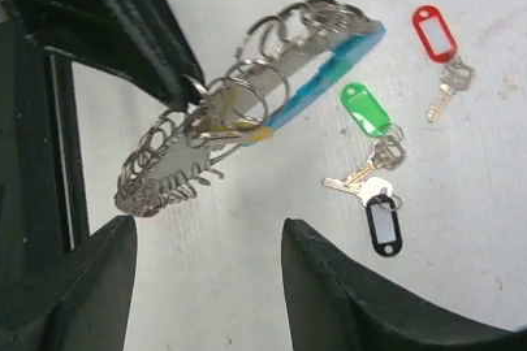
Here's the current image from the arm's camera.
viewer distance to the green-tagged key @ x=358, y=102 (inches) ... 16.0
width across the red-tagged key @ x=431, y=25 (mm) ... 24
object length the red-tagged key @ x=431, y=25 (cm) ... 4.8
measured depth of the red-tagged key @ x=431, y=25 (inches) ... 15.9
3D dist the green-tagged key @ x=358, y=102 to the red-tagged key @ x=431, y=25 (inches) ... 3.3
